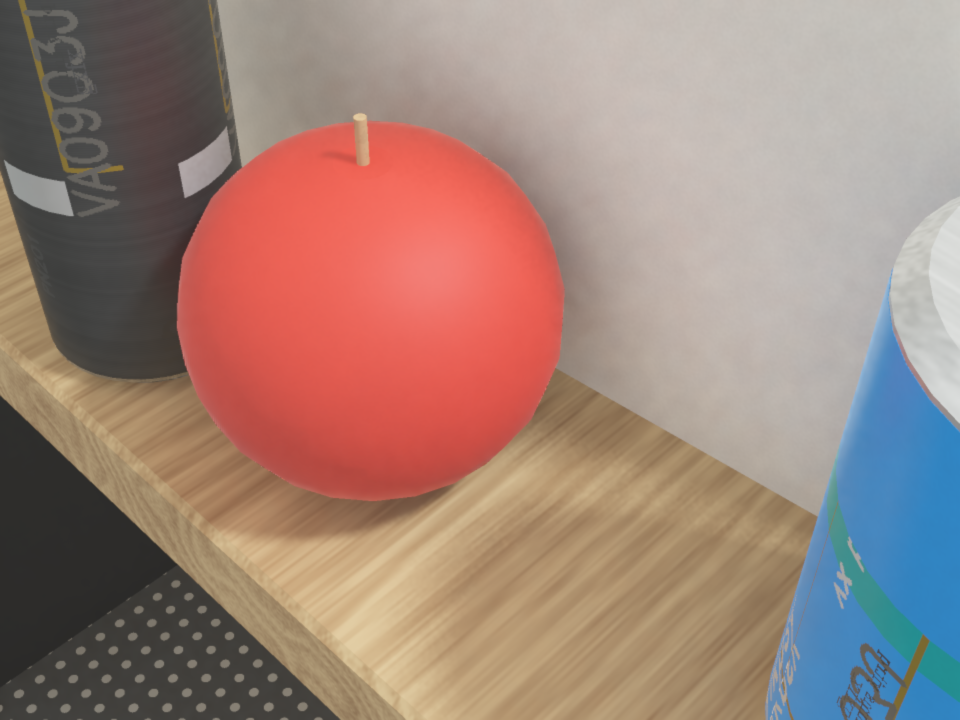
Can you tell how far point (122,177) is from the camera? 259 mm, roughly.
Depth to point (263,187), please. That's 241 mm.
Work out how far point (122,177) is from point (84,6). Looks like 39 mm.
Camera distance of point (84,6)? The camera is 233 mm from point (84,6).
